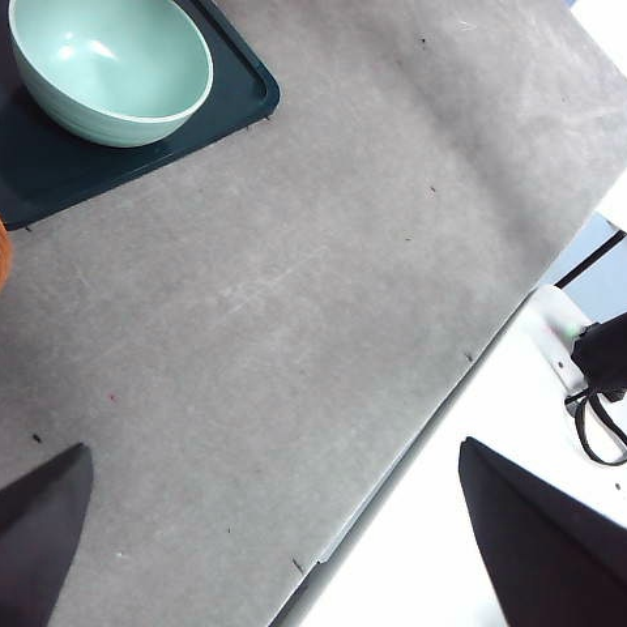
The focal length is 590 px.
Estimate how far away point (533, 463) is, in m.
0.455
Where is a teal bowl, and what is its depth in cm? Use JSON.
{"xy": [118, 71], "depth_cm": 41.4}
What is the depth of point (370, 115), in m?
0.538
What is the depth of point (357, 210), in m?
0.481
